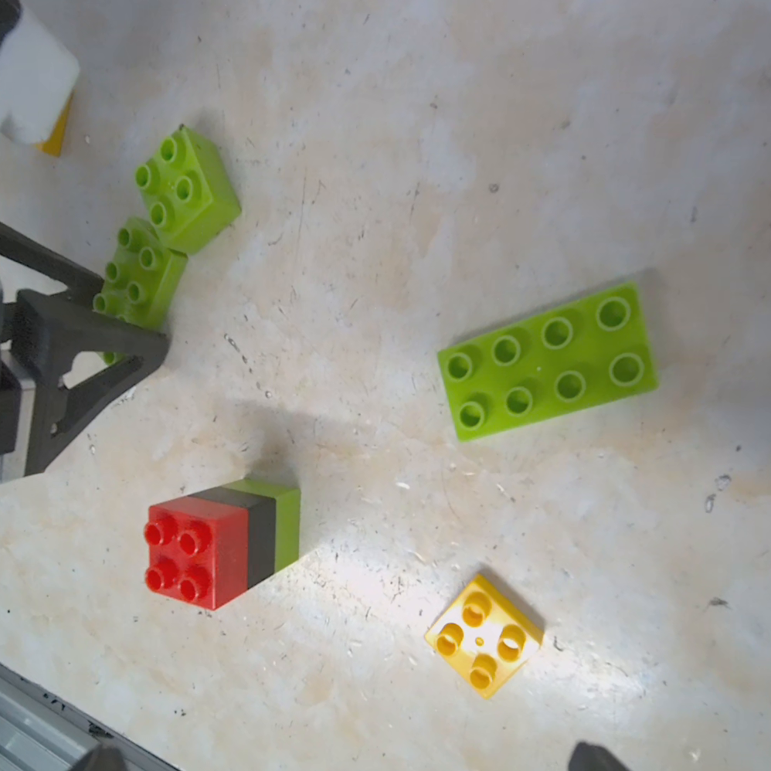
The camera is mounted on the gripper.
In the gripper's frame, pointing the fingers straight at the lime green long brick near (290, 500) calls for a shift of 2.7 cm left and 2.5 cm down.
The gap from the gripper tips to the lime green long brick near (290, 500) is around 13.5 cm.
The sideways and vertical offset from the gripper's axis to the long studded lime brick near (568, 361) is 6.9 cm right and 4.1 cm up.
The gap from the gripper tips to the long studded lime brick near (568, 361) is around 12.8 cm.
